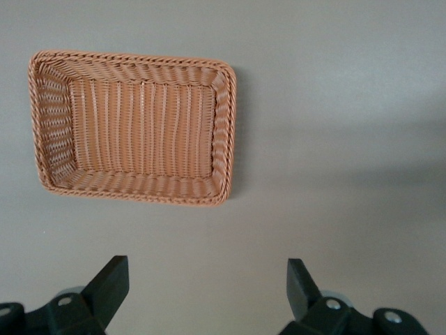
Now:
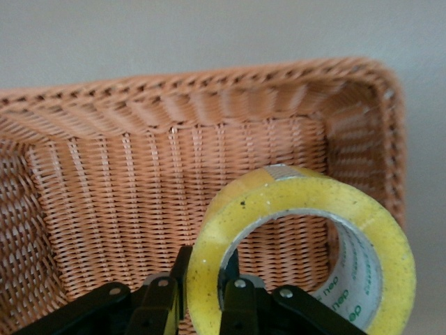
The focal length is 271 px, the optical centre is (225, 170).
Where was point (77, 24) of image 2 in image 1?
[104, 24]
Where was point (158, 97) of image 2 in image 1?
[134, 64]
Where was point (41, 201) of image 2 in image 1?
[71, 109]
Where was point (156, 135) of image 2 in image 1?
[134, 84]
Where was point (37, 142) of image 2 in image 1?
[75, 78]
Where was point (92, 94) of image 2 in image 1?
[106, 58]
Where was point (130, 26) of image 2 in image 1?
[129, 29]
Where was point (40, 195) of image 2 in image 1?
[71, 106]
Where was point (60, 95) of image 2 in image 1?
[92, 56]
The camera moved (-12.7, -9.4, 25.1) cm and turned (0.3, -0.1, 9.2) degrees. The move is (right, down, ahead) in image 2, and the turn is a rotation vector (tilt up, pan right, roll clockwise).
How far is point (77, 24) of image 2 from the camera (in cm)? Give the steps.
Match in image 1: (104, 24)
Lens distortion: small
Corrected for the turn = (104, 24) rotated by (-0.3, 0.1, -9.2) degrees = (83, 47)
Disparity in y = 47 - 24 = 23 px
Pixels from centre = 47 - 170 = -123 px
Depth = (focal length * move down - pixels from centre * move ahead) / disparity = (271 * (-9.4) - (-123) * 25.1) / 23 = (-2547.4 - (-3087.3)) / 23 = 539.9 / 23 = 23.5 cm
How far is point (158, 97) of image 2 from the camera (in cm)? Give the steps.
Match in image 1: (134, 64)
Lens distortion: small
Corrected for the turn = (134, 64) rotated by (-0.3, 0.1, -9.2) degrees = (119, 82)
Disparity in x = 119 - 158 = -39 px
Pixels from centre = 119 - 225 = -106 px
Depth = (focal length * move right - pixels from centre * move ahead) / disparity = (271 * (-12.7) - (-106) * 25.1) / (-39) = (-3441.7 - (-2660.6)) / (-39) = -781.1 / (-39) = 20.0 cm
